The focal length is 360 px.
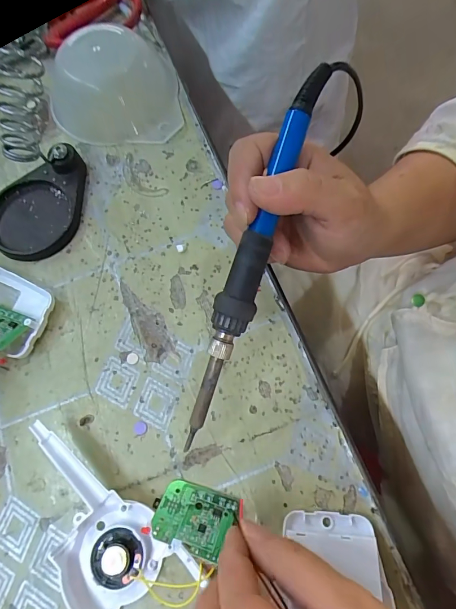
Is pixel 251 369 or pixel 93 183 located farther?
pixel 93 183

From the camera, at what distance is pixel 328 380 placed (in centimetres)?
36.9

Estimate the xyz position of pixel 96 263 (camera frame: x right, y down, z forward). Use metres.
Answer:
(-0.097, -0.030, 0.268)

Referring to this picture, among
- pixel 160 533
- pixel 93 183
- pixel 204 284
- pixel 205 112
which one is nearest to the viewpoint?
pixel 160 533

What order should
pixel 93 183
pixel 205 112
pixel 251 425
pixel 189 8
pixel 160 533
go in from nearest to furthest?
pixel 160 533 → pixel 251 425 → pixel 93 183 → pixel 189 8 → pixel 205 112

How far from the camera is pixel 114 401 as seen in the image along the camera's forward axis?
0.235 m

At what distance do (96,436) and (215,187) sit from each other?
0.647ft

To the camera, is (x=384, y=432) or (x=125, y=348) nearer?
(x=125, y=348)

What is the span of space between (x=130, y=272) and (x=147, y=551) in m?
0.173

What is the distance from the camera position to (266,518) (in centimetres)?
21.0

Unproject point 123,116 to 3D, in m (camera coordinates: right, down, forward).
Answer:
(-0.086, -0.155, 0.299)

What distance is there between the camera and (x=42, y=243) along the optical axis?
0.272 meters

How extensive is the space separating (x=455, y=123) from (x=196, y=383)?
0.281m

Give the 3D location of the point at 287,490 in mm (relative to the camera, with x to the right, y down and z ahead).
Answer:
(35, 109, 213)

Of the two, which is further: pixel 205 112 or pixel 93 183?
pixel 205 112

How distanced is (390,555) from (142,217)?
269mm

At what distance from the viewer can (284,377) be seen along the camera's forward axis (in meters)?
0.235

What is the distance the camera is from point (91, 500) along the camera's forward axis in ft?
0.673

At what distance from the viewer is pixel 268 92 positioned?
0.419 m

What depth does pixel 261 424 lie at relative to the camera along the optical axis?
0.739ft

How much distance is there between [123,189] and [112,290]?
8.6 centimetres

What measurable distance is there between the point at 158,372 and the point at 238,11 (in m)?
0.394

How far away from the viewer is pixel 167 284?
25.9cm
